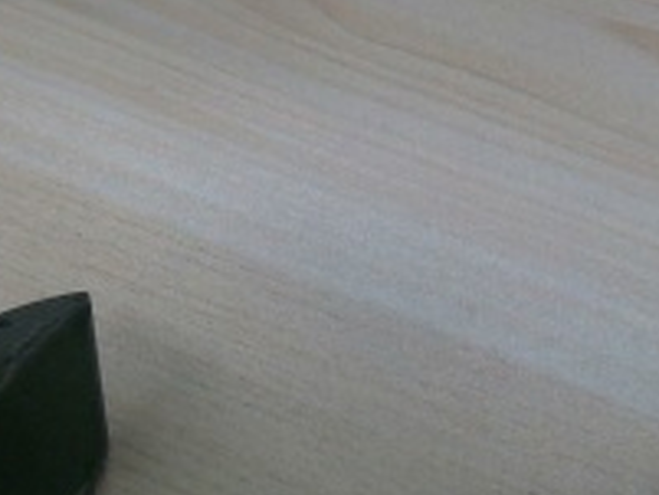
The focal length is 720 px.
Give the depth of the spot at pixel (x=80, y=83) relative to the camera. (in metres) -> 0.132 m
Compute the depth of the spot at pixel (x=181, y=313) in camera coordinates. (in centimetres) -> 10.8 cm
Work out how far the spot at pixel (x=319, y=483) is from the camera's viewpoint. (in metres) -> 0.095 m
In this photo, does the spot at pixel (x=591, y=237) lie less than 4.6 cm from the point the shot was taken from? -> nope
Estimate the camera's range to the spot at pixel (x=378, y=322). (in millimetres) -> 106 mm
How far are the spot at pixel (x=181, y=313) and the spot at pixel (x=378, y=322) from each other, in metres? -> 0.029 m
